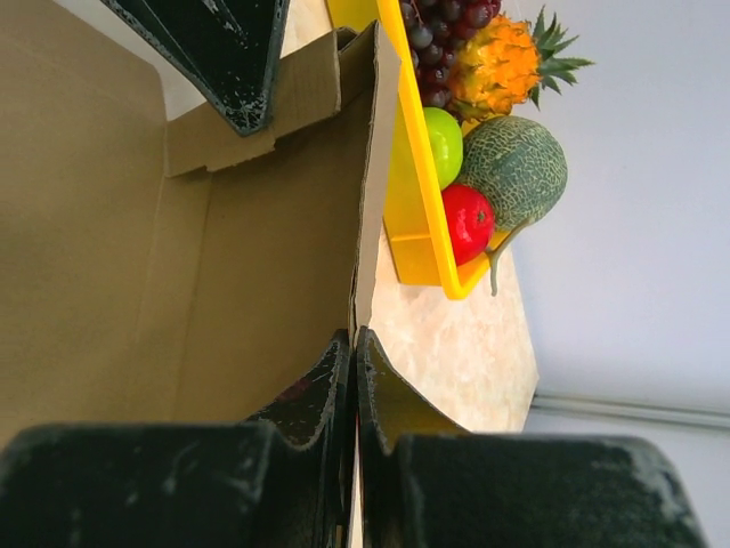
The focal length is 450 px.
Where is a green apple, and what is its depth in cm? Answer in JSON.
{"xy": [445, 131], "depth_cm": 36.3}
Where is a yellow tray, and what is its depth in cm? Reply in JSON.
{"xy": [414, 216], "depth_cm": 37.3}
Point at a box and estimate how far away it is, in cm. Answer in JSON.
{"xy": [188, 259], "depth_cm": 23.8}
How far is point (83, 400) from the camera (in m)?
0.198
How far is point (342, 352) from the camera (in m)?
0.120
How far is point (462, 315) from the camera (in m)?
0.538
